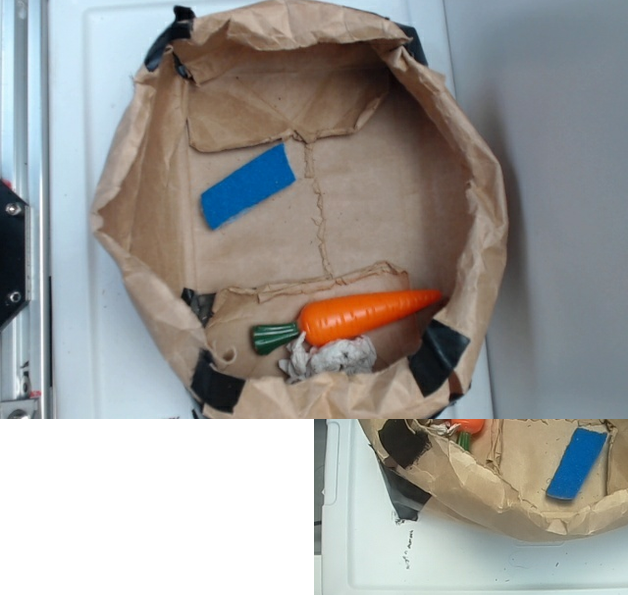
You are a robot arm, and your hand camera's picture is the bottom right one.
Prompt: Okay, and how long is the blue sponge at (577,463) (centimeters)? Digits only.
Response: 6.9

Prompt: The blue sponge at (577,463) width (centimeters)? Digits only.
Response: 2.7

